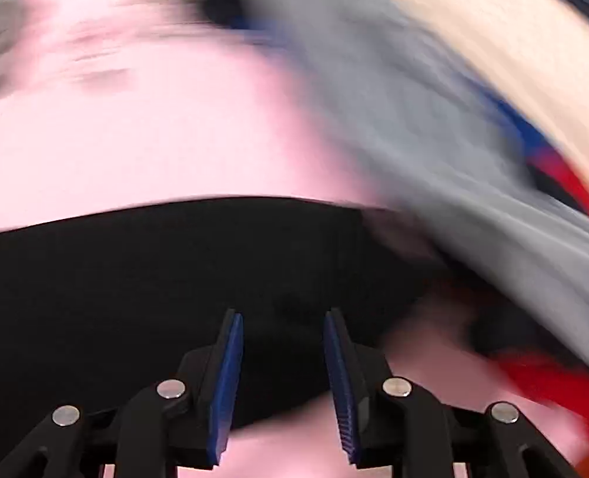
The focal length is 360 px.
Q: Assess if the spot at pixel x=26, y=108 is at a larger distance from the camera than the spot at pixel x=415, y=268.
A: yes
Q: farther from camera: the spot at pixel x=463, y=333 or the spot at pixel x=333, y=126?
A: The spot at pixel x=333, y=126 is further away.
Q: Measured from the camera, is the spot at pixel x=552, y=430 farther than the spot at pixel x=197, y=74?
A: no
